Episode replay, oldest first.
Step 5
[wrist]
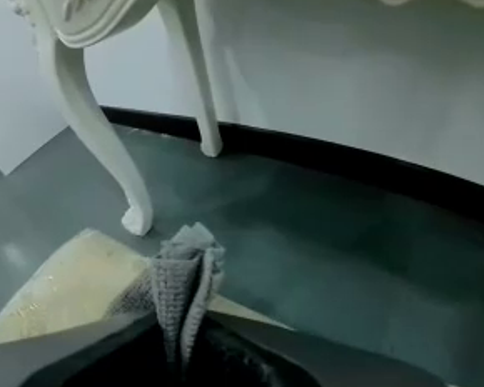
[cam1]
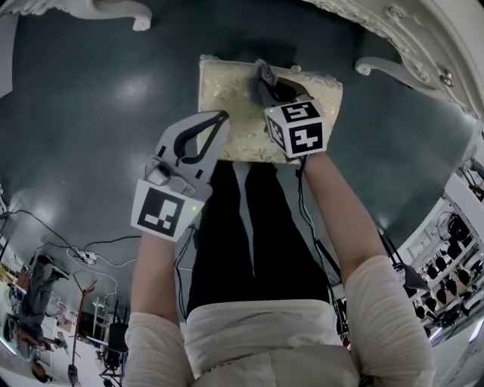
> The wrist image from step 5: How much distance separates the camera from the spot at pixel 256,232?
0.673 meters
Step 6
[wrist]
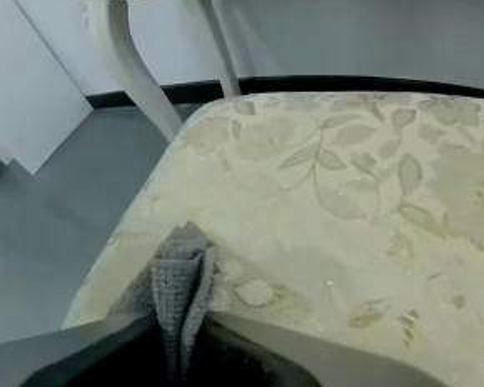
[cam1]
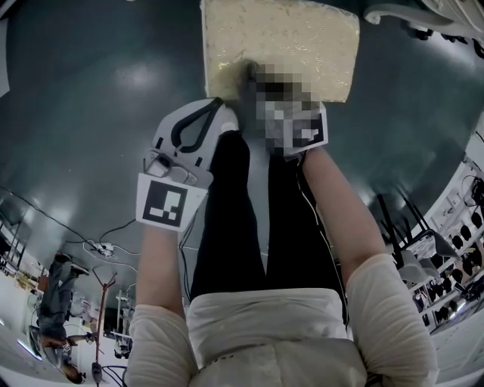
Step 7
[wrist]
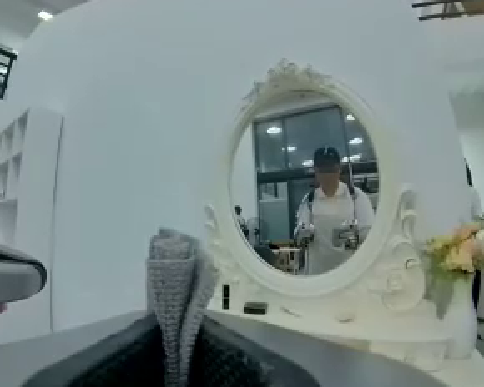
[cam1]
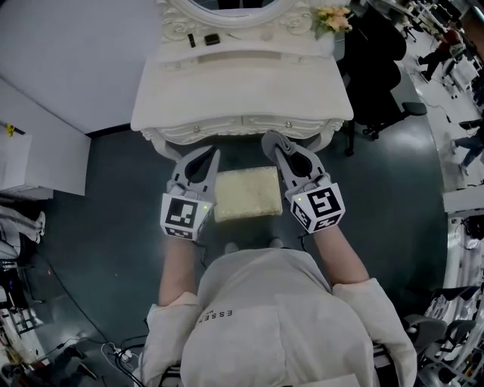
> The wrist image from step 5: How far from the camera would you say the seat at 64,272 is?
0.132 meters
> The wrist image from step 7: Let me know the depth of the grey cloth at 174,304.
0.094 meters
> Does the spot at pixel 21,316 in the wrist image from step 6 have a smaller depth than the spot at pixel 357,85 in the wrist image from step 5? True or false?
False
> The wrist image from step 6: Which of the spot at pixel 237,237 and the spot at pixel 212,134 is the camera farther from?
The spot at pixel 212,134
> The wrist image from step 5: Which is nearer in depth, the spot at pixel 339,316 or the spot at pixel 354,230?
The spot at pixel 339,316
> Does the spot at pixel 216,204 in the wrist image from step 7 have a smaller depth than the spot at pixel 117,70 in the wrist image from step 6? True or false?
False
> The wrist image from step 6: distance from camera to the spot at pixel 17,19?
0.798 meters
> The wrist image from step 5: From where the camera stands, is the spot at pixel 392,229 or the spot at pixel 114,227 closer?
The spot at pixel 392,229
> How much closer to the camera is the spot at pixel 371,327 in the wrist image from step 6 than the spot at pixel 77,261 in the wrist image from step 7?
1.058 meters
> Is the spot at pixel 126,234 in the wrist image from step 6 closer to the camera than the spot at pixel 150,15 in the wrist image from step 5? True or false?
True
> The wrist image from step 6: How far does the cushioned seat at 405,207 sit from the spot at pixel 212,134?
0.134 meters
